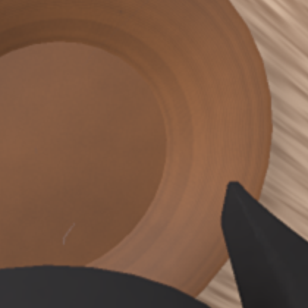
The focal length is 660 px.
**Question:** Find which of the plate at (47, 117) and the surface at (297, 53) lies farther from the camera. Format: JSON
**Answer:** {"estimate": "surface at (297, 53)"}

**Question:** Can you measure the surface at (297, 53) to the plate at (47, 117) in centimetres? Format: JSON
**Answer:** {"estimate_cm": 9.5}

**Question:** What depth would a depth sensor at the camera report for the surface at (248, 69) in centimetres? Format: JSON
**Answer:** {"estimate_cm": 22.5}

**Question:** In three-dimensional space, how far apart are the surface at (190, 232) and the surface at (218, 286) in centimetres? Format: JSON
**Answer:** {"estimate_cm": 4.3}

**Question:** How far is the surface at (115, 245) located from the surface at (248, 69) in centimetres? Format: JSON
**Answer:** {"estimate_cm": 7.7}

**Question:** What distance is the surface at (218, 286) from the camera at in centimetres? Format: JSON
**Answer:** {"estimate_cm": 27.8}

